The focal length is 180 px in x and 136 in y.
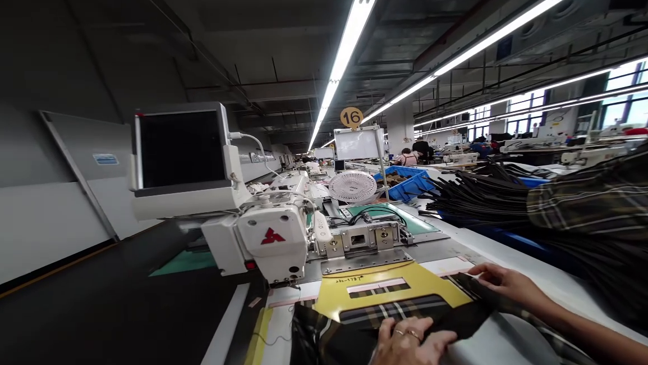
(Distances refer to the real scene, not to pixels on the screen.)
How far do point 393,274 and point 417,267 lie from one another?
6.3 centimetres

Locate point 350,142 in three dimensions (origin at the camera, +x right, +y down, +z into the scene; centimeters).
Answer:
(15.1, -30.4, 101.5)

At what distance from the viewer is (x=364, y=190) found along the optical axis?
642 millimetres

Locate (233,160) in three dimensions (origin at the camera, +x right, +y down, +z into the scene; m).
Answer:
(-0.153, -0.049, 0.302)

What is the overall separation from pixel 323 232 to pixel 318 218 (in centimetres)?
4.7

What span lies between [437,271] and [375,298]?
16.6 centimetres

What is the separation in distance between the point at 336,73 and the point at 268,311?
2.597 meters

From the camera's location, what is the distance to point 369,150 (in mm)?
1057

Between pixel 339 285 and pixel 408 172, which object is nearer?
pixel 339 285

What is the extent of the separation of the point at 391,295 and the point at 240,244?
1.023 ft

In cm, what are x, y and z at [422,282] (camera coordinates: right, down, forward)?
(20.4, 27.5, 36.6)

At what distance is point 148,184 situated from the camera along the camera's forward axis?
0.970 ft

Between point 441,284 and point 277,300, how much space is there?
332mm

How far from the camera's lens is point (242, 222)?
28.3 cm

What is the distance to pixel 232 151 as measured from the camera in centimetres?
30.5

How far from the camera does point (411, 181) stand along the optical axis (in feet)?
4.479

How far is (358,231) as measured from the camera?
463 millimetres

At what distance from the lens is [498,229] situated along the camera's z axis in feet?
1.867

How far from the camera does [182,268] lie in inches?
21.78
